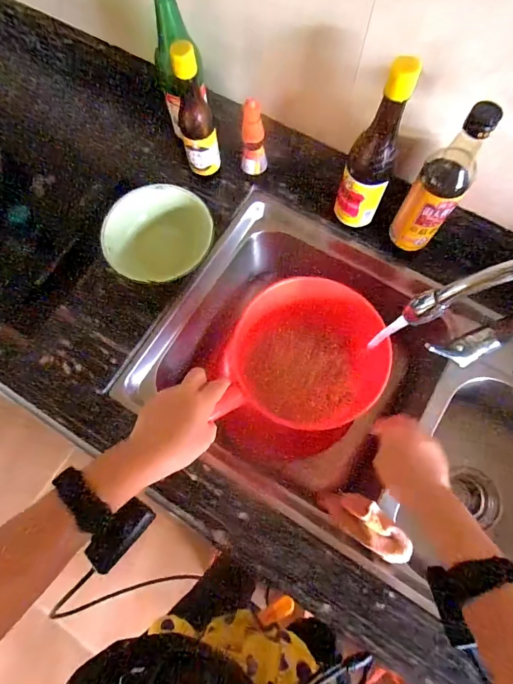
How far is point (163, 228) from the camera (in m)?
0.580
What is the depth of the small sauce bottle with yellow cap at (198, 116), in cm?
56.3
